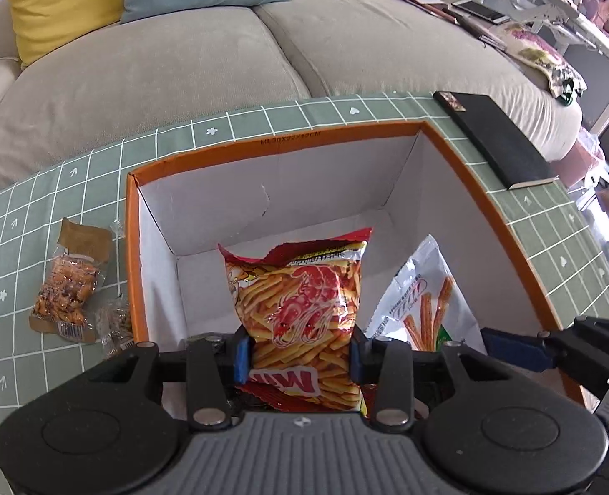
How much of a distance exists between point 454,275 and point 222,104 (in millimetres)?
367

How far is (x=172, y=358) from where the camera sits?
0.287 feet

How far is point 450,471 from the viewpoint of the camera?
42 millimetres

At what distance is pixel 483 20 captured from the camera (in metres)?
0.744

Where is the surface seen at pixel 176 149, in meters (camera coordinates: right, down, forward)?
(-0.149, -0.115, 0.330)

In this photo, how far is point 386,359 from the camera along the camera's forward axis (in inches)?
3.38

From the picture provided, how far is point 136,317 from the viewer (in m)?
0.120

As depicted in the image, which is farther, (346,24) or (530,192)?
(346,24)

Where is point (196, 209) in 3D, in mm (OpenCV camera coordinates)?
(-77, -28, 213)

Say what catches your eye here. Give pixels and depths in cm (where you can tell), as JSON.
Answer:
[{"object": "green tablecloth", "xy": [17, 349]}, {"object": "orange box", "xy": [491, 214], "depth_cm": 17.6}]

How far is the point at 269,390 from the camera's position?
0.409 ft

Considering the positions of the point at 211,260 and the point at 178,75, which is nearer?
the point at 211,260

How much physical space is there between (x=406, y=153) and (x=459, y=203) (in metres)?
0.065

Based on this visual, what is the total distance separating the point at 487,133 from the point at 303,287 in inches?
16.99

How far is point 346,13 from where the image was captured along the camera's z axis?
0.584 meters

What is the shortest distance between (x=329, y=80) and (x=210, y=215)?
35.7 centimetres

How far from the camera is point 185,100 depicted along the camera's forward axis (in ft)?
1.289

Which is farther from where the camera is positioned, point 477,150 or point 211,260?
point 477,150
